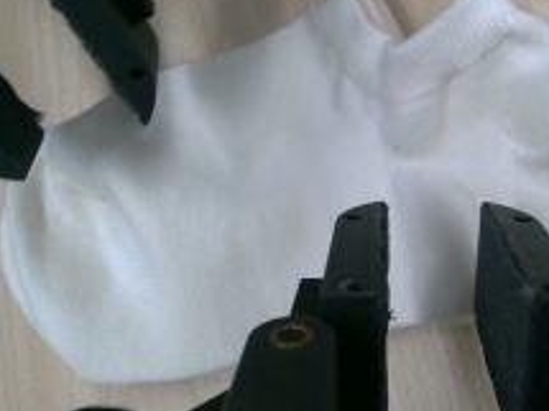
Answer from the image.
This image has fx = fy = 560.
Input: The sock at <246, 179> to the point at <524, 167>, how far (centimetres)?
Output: Approximately 7.4 centimetres
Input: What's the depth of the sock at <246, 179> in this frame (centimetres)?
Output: Approximately 15.6 centimetres
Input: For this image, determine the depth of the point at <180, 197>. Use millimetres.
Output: Approximately 161 millimetres
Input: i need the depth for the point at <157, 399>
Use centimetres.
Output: Approximately 15.4 centimetres
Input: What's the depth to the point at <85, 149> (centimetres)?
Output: Approximately 16.7 centimetres
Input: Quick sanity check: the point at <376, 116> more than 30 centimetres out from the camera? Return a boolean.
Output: False
